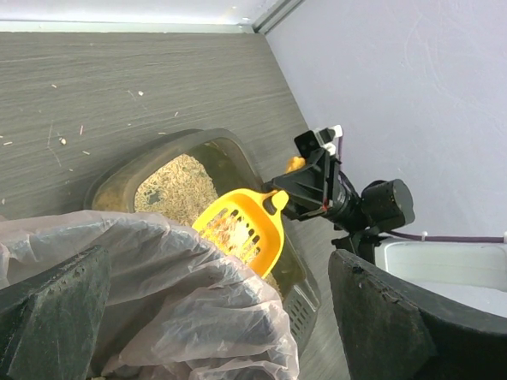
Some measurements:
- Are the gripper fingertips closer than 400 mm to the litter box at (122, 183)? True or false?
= true
